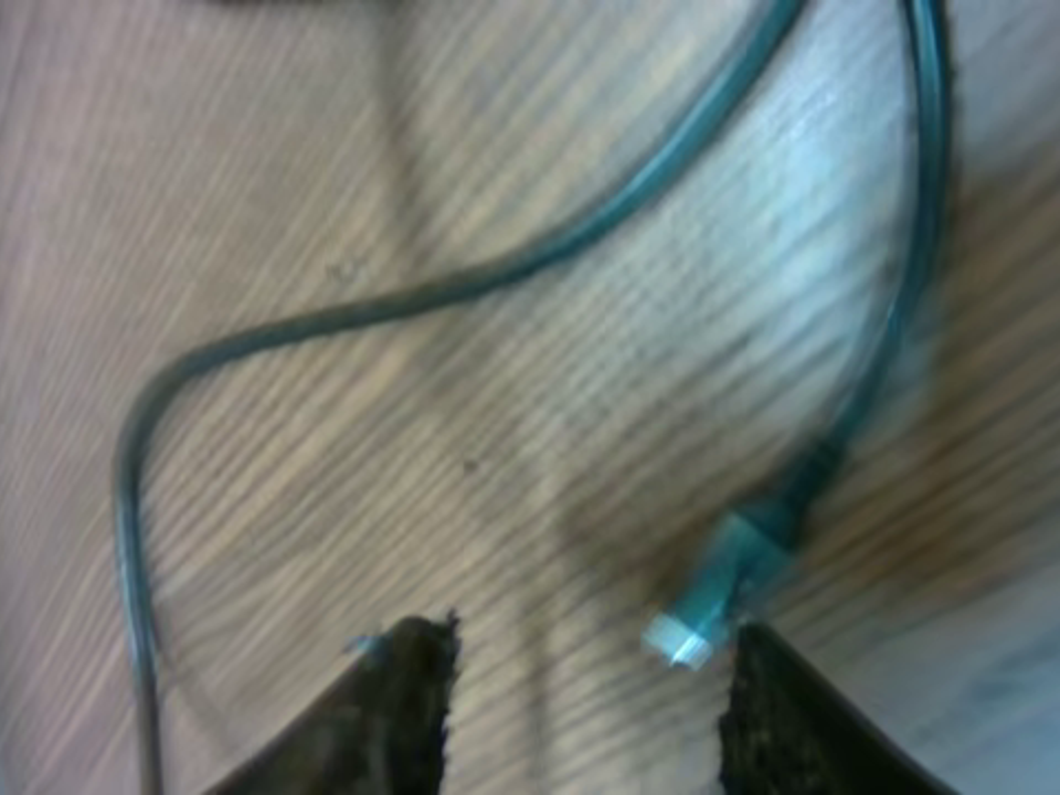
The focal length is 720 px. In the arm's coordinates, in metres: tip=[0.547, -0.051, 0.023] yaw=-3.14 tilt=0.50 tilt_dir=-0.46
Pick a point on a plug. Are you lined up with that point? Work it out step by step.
Plug: at (705, 608)
Going straight down, the gripper lands at: (667, 577)
Offset right in the picture ≈ 0.007 m
Offset up in the picture ≈ -0.003 m
Picture right, in the arm's axes = (cos(yaw), sin(yaw)) = (cos(-3.14), sin(-3.14)) = (-1.000, -0.002)
Picture up, in the arm's axes = (-sin(yaw), cos(yaw)) = (0.002, -1.000)
Move = offset right × picture right + offset up × picture up = 0.007 × (-1.000, -0.002) + (-0.003) × (0.002, -1.000) = (-0.007, 0.003) m
New position = tip + move = (0.547, -0.051) + (-0.007, 0.003) = (0.540, -0.048) m
Distance to move = √((-0.007)² + 0.003²) = 0.008 m
Lined up (within 0.02 m)? 0.008 < 0.02, so yes
